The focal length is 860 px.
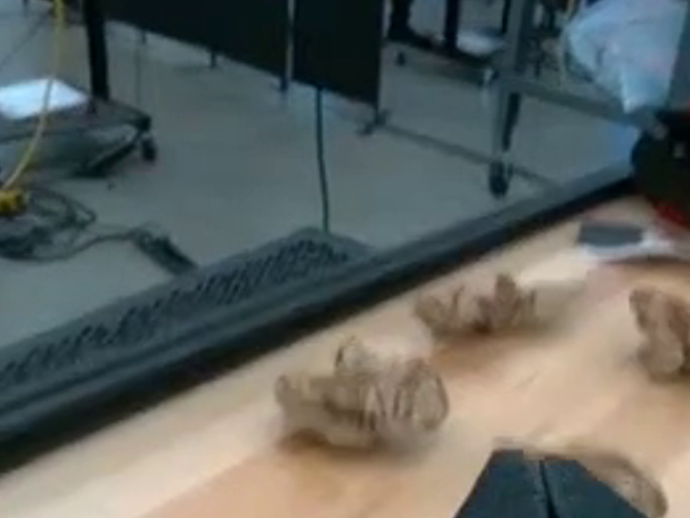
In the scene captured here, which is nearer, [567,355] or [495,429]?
[495,429]

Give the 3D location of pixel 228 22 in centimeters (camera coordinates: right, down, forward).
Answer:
(-42.7, -89.9, 350.1)

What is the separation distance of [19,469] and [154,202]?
2124mm

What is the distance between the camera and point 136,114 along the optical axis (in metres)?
2.809

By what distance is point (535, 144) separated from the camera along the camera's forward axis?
2996 mm

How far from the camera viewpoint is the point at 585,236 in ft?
1.759

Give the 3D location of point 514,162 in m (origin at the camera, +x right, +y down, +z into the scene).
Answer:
(0.563, -0.315, 2.822)

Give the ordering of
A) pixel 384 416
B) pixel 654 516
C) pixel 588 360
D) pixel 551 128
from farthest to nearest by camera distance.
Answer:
pixel 551 128
pixel 588 360
pixel 384 416
pixel 654 516

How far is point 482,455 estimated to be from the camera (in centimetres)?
33.0

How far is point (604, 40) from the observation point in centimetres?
254.6

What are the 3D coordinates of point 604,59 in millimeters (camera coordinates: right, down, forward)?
(785, -601, 2573)

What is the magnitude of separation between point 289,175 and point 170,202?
393 mm

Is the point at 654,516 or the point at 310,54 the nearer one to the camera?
the point at 654,516

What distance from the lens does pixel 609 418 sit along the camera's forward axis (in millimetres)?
354

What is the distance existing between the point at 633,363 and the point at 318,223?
6.352ft

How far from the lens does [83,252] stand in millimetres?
2153

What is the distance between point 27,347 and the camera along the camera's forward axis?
29.59 inches

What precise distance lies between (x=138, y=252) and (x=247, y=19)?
157.6cm

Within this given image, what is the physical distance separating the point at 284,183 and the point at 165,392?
2.222 m

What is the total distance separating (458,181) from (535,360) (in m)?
2.302

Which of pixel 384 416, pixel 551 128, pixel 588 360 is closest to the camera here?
pixel 384 416

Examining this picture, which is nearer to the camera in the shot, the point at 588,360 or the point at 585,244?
the point at 588,360

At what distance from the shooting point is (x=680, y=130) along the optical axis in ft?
2.057
